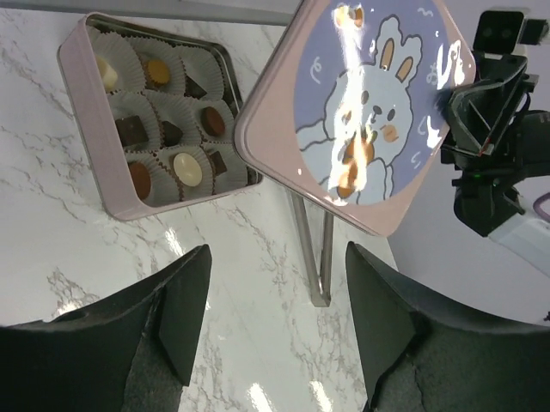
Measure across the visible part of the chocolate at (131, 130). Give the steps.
True size ~ 2.7 cm
Opposite edges: (127, 117), (135, 144)
Size in the image = sqrt((135 - 127)**2 + (144 - 117)**2) = 28 px
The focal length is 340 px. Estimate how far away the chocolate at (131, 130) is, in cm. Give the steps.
Distance = focal length * true size / size in the image = 340 * 2.7 / 28 = 32.8 cm
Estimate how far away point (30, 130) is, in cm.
28.4
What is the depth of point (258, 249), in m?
0.475
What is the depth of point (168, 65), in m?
0.378
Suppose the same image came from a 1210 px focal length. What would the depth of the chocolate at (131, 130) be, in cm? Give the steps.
Distance = focal length * true size / size in the image = 1210 * 2.7 / 28 = 116.7 cm
